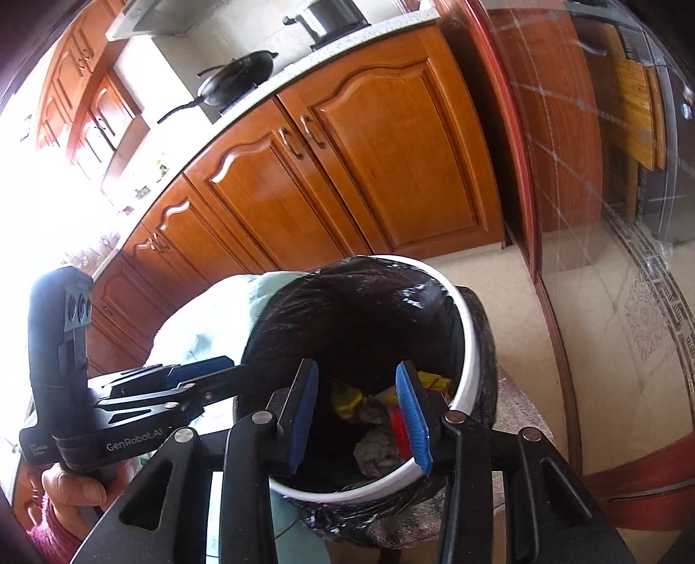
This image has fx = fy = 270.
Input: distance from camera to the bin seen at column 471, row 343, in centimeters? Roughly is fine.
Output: 14 centimeters.
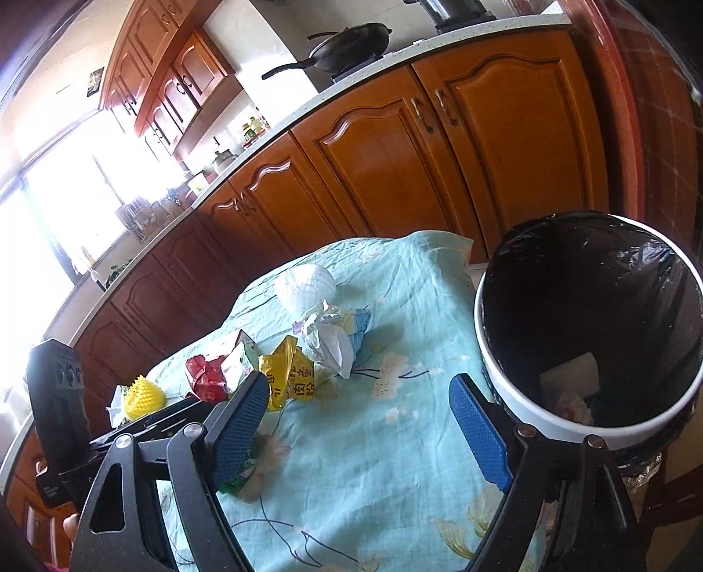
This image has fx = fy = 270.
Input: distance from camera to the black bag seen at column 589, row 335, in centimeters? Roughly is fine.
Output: 22 centimeters.
